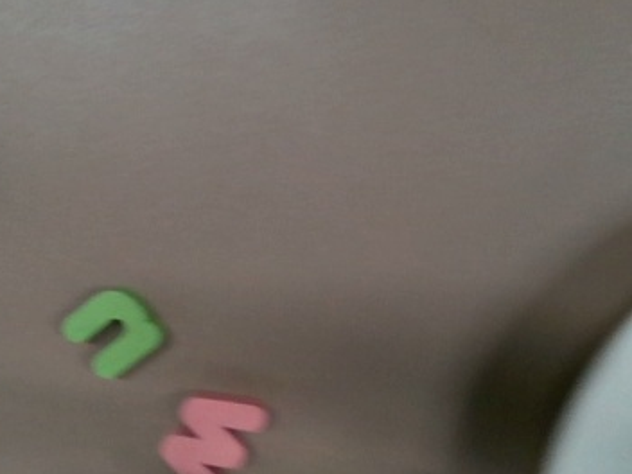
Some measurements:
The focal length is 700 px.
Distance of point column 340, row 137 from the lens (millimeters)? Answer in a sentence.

Point column 340, row 137 has a depth from the camera of 207mm.

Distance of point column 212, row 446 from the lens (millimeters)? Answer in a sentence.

Point column 212, row 446 has a depth from the camera of 210mm.

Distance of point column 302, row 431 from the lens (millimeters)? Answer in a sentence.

Point column 302, row 431 has a depth from the camera of 217mm.

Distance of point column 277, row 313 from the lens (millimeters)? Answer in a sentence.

Point column 277, row 313 has a depth from the camera of 212mm.

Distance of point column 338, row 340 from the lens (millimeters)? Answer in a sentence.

Point column 338, row 340 has a depth from the camera of 214mm.

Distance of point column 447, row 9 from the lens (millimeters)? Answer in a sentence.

Point column 447, row 9 has a depth from the camera of 205mm.

